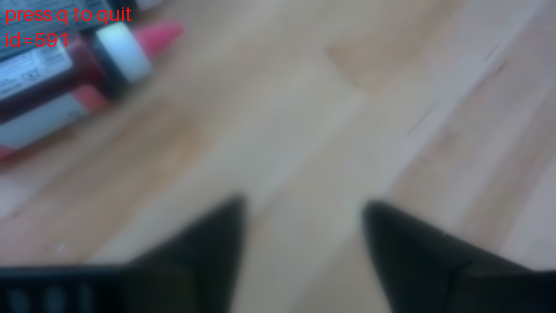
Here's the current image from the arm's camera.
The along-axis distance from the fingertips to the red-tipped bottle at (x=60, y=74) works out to 3 centimetres.
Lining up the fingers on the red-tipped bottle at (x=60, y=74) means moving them 11 centimetres left and 5 centimetres up.
